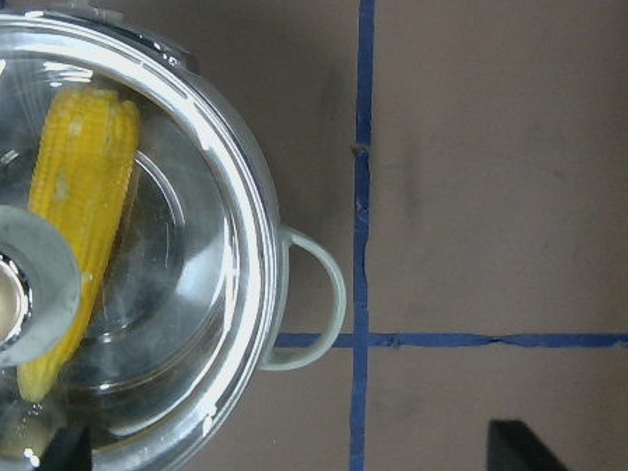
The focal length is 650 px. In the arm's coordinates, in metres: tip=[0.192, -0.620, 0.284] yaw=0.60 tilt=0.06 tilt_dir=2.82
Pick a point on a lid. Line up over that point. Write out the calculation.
Lid: pixel (194, 272)
Going straight down, the gripper lands at: (274, 308)
Gap right in the image ≈ -0.048 m
Gap up in the image ≈ 0.003 m
Image right, in the arm's axes = (cos(yaw), sin(yaw)) = (cos(0.60), sin(0.60)) = (0.825, 0.565)
Image up, in the arm's axes = (-sin(yaw), cos(yaw)) = (-0.565, 0.825)
Move = gap right × image right + gap up × image up = -0.048 × (0.825, 0.565) + 0.003 × (-0.565, 0.825) = (-0.041, -0.025) m
New position = tip + move = (0.192, -0.620) + (-0.041, -0.025) = (0.151, -0.645) m
Distance to move = √((-0.041)² + (-0.025)²) = 0.048 m
Already lined up (within 0.02 m)? 0.048 ≥ 0.02, so no
